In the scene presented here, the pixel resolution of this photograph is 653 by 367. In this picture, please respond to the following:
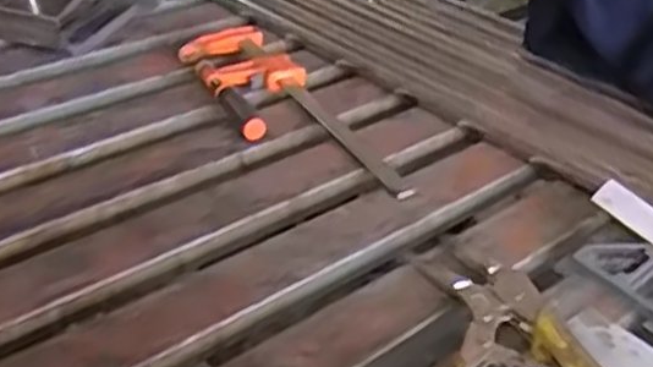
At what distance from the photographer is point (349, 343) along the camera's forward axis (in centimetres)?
49.5

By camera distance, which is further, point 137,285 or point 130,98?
point 130,98

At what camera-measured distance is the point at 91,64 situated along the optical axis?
2.563 ft

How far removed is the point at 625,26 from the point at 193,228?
40.0 cm

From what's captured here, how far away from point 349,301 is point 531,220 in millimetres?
164

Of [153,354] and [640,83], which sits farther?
[640,83]

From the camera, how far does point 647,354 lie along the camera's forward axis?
505 mm

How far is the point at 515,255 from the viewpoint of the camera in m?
0.58

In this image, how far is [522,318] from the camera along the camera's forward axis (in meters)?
0.51

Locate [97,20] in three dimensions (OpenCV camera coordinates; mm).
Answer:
(-226, -160, 828)

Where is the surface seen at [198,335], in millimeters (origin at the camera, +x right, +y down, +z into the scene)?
(-75, 90, 493)

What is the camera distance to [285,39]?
0.84 meters

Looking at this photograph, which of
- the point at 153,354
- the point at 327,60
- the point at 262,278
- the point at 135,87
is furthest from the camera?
the point at 327,60

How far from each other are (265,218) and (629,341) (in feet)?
0.83

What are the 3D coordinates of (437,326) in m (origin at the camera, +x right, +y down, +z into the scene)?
(0.068, 0.088, 0.520)

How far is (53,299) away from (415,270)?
23.0 cm

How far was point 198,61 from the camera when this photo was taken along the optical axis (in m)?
0.78

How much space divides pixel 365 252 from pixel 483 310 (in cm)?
9.8

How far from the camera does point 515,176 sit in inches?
26.34

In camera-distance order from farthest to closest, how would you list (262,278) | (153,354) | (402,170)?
(402,170) → (262,278) → (153,354)

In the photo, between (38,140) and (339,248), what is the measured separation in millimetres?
265

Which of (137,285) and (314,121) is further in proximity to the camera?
(314,121)

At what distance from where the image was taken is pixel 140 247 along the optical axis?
0.55 metres
